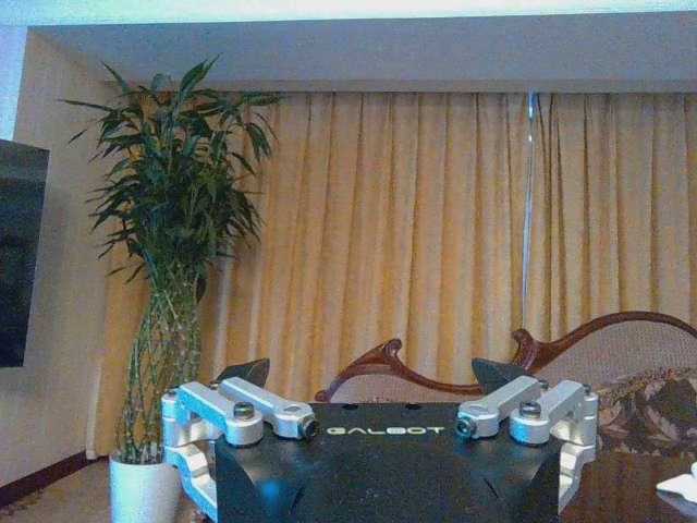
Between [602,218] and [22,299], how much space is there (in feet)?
9.59

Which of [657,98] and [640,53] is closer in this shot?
[640,53]

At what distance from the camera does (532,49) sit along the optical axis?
2009mm

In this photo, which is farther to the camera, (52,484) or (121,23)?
(52,484)

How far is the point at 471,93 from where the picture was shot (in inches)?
100.85

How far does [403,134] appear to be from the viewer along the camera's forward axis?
2576mm

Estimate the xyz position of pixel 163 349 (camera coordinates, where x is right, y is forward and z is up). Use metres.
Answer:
(-0.842, 1.917, -0.370)

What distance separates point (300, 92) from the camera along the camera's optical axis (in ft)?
8.79

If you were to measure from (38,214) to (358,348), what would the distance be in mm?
1682

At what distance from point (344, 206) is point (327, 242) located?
240 millimetres

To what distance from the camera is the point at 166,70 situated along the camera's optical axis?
2.35 meters

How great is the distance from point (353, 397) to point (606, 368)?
41.54 inches

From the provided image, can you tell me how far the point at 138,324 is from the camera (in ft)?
8.59

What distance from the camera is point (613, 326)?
184.4cm

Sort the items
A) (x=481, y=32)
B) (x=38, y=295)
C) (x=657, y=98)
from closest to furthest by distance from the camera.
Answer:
(x=481, y=32)
(x=38, y=295)
(x=657, y=98)

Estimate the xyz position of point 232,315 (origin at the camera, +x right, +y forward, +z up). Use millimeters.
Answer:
(-710, 2561, -289)

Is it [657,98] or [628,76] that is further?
[657,98]

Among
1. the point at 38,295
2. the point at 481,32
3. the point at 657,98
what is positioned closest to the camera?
the point at 481,32

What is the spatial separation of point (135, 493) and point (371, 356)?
1123mm

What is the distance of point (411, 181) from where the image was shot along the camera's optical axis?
2.53 meters

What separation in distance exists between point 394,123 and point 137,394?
6.608 feet

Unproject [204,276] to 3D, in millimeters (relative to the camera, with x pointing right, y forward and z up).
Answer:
(-715, 2079, -45)

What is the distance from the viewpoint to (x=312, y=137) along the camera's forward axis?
2.64m
